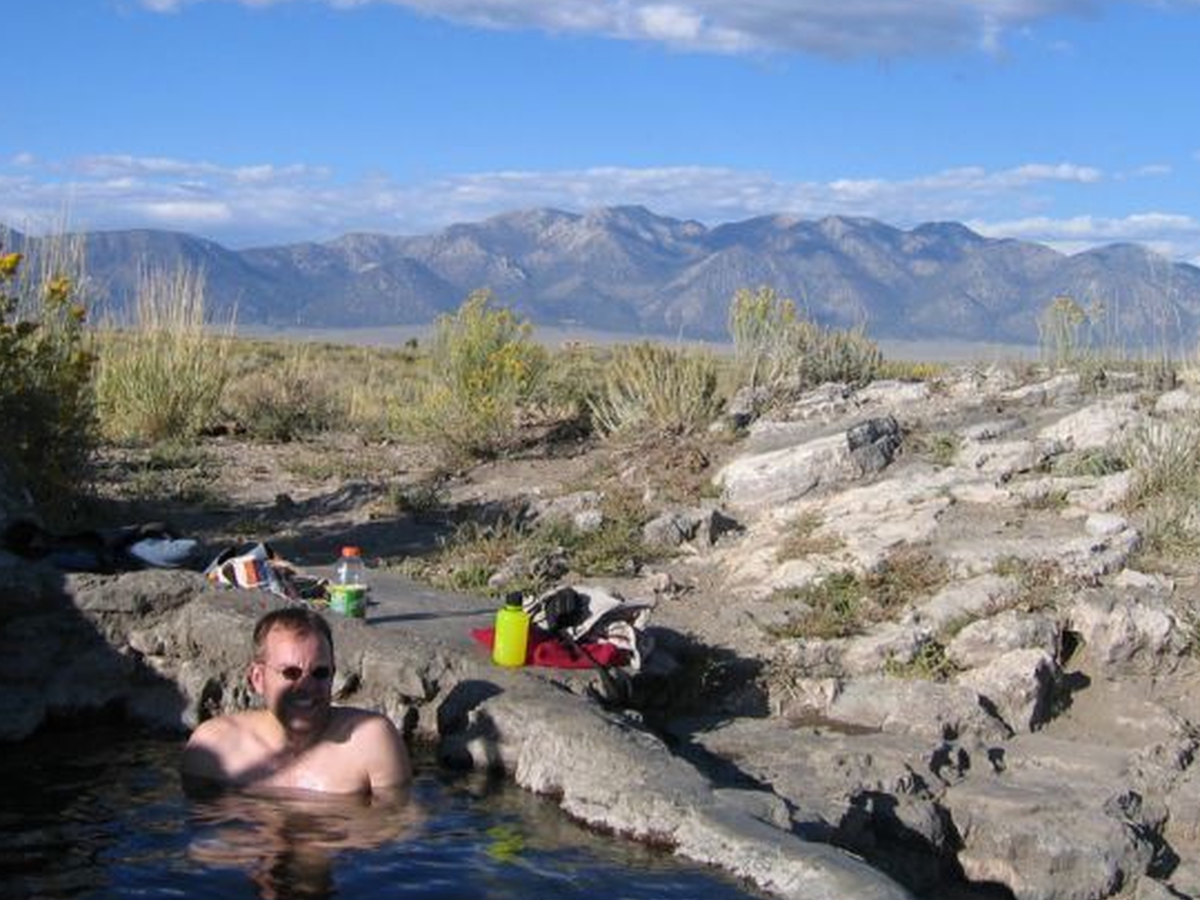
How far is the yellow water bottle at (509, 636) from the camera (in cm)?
652.7
